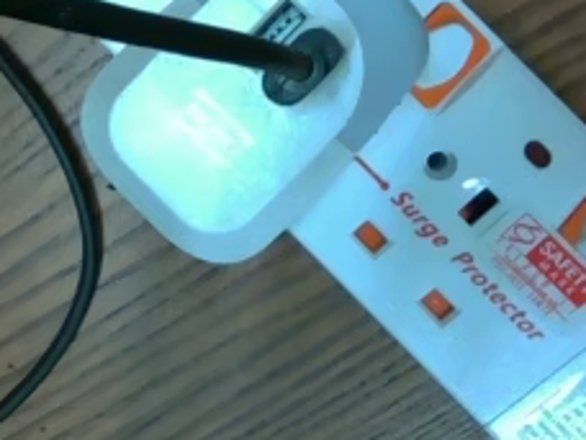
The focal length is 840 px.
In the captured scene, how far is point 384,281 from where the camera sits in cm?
20.8

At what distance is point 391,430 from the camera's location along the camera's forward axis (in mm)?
243

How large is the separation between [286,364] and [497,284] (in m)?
0.064

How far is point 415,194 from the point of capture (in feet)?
0.666

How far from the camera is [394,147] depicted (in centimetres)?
20.1

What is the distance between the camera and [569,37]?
22.3cm

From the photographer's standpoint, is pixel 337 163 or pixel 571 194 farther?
pixel 571 194

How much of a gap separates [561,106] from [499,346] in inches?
2.26

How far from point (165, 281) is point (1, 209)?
0.052 meters

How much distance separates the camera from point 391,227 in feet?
0.672

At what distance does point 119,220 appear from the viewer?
0.232 m

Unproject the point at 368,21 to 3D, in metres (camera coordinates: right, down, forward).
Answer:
(0.014, -0.038, 0.163)

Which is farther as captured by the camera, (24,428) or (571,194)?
(24,428)

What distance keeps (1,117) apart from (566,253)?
0.149 meters

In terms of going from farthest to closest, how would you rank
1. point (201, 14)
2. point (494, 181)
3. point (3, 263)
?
point (3, 263)
point (494, 181)
point (201, 14)

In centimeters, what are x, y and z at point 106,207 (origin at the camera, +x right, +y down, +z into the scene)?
(-5.3, -0.4, 23.1)

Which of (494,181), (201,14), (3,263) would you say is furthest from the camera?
(3,263)

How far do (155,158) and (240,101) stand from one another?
0.068 feet

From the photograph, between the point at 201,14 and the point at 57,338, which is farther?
the point at 57,338

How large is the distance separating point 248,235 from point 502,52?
0.076m

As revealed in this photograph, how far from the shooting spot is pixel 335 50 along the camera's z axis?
161 mm

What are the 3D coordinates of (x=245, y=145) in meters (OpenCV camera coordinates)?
(-0.010, -0.015, 0.167)

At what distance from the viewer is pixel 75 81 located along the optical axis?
224 millimetres
